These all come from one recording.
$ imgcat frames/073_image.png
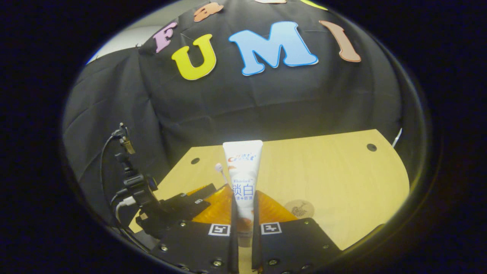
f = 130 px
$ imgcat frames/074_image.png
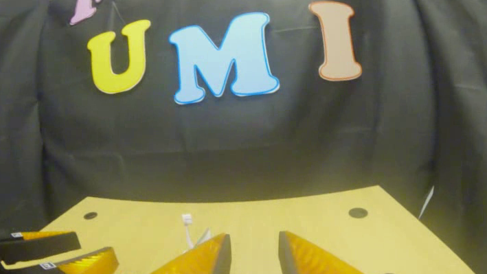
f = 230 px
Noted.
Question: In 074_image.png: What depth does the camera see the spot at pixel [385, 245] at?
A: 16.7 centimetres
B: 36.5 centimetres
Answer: B

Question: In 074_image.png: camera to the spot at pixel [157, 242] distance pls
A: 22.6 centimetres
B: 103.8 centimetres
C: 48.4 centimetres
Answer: C

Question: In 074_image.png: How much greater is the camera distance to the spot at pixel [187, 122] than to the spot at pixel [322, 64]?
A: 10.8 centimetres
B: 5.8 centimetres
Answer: A

